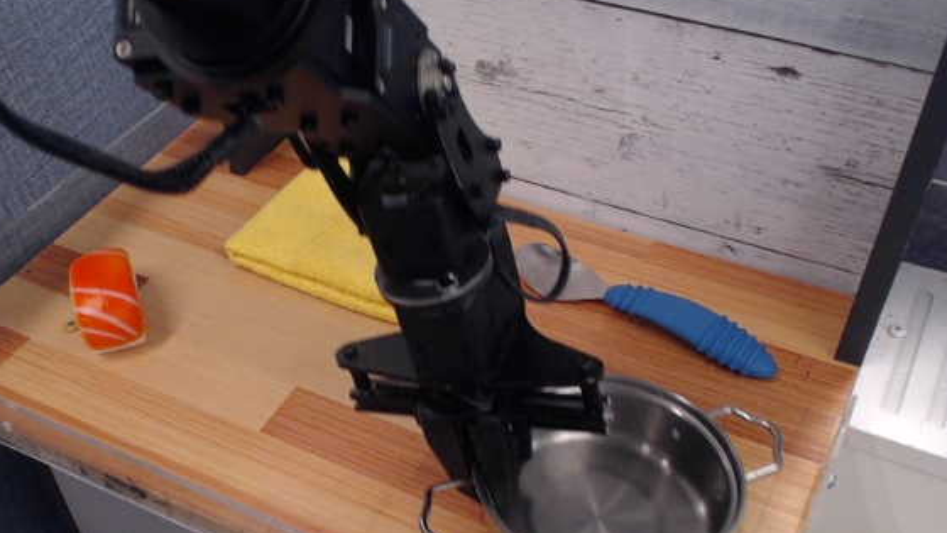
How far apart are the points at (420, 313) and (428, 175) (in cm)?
5.0
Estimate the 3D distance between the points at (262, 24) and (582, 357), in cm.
18.2
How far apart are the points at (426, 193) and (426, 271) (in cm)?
3.0
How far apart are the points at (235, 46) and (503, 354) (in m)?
0.179
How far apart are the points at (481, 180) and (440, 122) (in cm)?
3.7
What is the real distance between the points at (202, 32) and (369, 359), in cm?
18.2
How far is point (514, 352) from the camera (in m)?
0.368
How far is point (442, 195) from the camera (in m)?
0.314
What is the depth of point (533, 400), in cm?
37.4
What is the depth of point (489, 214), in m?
0.332
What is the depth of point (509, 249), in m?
0.370
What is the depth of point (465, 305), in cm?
33.9
